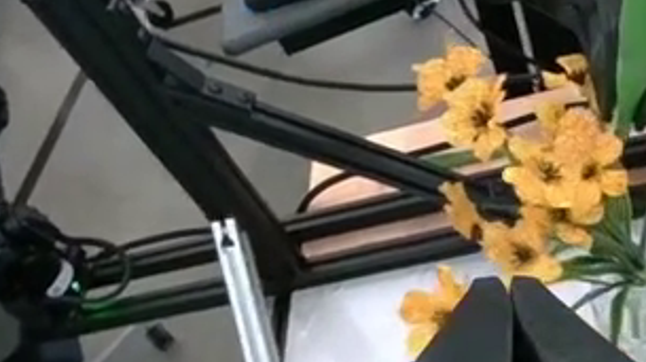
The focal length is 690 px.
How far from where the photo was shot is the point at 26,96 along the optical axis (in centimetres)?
321.0

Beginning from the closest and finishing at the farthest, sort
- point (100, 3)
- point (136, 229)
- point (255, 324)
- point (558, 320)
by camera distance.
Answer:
point (558, 320) < point (100, 3) < point (255, 324) < point (136, 229)

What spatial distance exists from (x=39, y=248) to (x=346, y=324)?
0.295m

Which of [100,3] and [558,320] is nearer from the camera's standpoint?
[558,320]

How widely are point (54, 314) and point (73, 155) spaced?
7.014 ft

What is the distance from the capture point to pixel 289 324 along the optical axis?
2.002 ft

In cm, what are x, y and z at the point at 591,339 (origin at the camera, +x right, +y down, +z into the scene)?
(3.2, 1.9, 7.7)

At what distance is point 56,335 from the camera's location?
2.305ft

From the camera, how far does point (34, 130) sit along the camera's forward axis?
2972mm

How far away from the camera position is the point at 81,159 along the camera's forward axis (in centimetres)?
266.9

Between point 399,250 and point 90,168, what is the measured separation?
7.235ft

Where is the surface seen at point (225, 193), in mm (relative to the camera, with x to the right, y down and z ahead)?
(-70, 10, 538)

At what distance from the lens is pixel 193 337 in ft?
5.850

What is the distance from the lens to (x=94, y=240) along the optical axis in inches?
28.95

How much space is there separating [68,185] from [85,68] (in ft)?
7.413

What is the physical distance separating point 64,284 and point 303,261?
24.2 centimetres

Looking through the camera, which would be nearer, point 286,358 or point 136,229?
point 286,358

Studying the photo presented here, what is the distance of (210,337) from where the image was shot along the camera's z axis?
1759mm

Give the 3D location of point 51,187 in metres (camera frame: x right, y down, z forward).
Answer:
(-0.940, 0.025, 2.624)

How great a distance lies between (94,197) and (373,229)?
201.1 centimetres

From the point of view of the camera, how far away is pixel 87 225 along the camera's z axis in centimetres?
237.0

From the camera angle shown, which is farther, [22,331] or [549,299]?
[22,331]

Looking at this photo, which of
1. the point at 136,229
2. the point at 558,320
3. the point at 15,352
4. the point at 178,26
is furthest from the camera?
the point at 178,26
